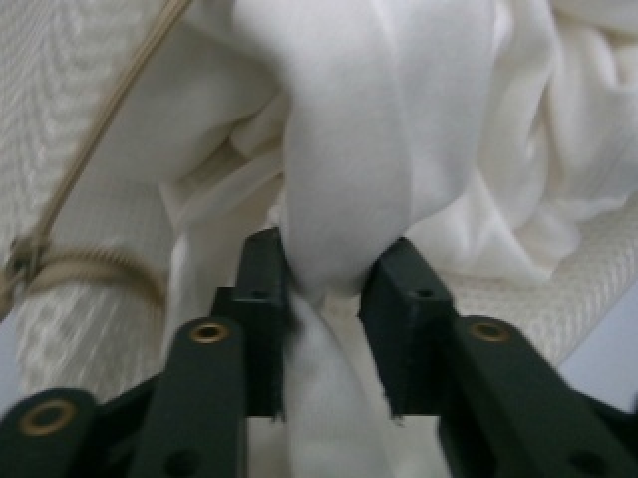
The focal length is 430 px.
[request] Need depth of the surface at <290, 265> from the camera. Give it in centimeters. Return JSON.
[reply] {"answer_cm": 9.0}
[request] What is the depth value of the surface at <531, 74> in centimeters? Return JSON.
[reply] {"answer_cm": 12.7}
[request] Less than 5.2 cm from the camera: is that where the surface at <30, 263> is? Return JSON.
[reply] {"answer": false}
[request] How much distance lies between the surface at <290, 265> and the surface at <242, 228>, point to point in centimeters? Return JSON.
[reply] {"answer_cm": 2.3}
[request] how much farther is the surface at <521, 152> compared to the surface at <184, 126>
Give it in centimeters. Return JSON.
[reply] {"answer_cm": 3.6}
